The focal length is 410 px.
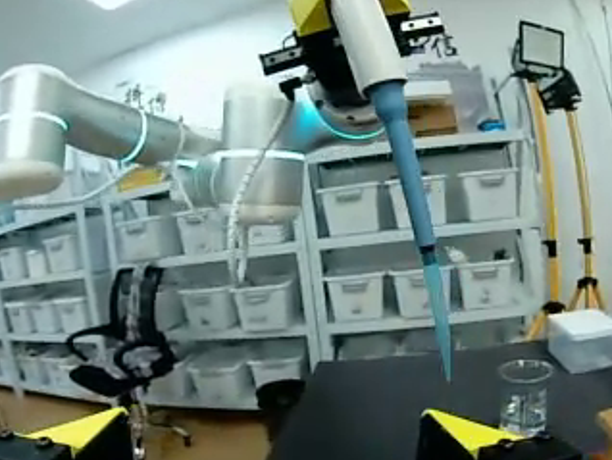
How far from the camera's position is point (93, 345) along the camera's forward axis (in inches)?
90.59

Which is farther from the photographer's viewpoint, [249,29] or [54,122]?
[249,29]

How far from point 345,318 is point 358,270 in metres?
0.268

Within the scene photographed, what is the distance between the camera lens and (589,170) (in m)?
2.081

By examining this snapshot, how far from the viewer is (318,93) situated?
37.6 centimetres

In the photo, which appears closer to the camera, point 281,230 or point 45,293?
point 281,230

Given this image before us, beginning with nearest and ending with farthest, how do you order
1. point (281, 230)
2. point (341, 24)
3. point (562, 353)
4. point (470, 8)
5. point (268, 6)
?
1. point (341, 24)
2. point (562, 353)
3. point (281, 230)
4. point (470, 8)
5. point (268, 6)

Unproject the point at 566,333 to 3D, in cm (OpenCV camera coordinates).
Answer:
(41.8, 15.1, 53.4)

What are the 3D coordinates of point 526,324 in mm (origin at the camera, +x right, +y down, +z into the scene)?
(1251, 495, 2004)

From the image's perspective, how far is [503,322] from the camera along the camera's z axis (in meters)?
2.027

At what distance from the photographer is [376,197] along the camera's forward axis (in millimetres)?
1901

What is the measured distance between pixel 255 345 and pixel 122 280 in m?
0.874

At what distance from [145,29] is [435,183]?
2.300m

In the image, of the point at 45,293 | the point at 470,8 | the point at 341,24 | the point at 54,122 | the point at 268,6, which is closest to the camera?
the point at 341,24

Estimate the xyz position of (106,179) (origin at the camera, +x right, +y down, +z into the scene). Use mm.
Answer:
(-1233, -338, 2316)

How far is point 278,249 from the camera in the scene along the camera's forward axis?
2005mm

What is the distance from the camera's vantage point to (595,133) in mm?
2065

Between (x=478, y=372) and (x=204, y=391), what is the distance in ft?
5.969

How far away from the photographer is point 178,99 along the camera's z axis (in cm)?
268.2

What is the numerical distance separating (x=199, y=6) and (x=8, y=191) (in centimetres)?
252.7

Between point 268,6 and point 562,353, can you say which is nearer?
point 562,353

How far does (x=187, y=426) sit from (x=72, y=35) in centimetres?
277.2

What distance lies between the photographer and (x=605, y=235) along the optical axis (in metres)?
2.057
